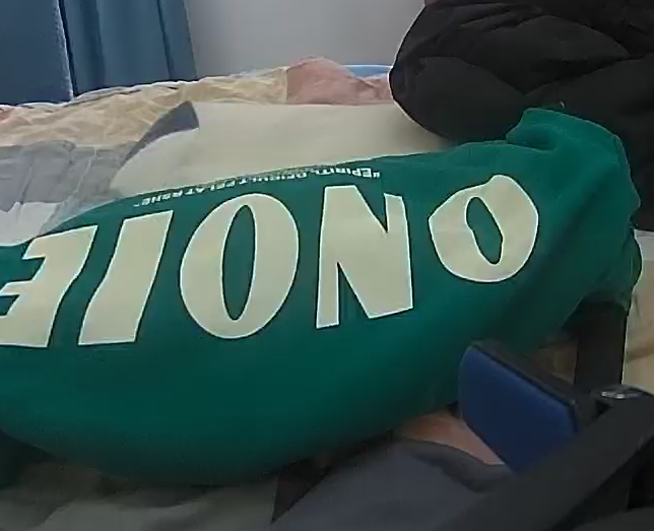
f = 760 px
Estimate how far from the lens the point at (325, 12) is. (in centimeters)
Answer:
266.2
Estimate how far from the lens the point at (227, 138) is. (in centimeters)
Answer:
75.7
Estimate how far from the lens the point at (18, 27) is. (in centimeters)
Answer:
165.2
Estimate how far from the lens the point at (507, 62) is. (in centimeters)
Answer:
63.0
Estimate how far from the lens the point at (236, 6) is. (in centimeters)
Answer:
261.9
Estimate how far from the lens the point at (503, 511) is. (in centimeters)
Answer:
7.1
